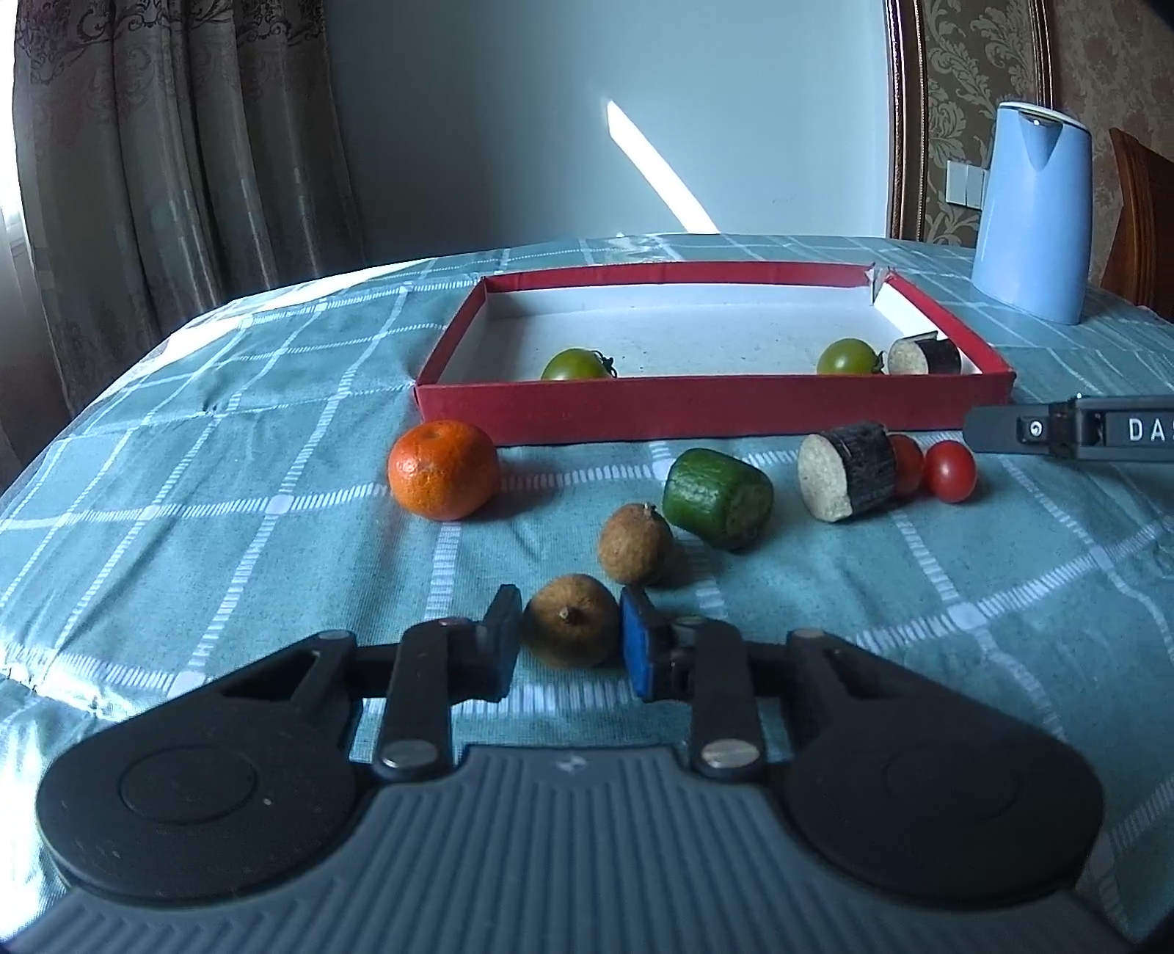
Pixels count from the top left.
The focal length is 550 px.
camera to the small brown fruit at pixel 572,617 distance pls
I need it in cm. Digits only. 13.7
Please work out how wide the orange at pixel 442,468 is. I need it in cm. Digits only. 4.4
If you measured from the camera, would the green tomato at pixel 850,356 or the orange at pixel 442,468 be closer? orange
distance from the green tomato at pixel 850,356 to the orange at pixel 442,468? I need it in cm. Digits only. 20.5
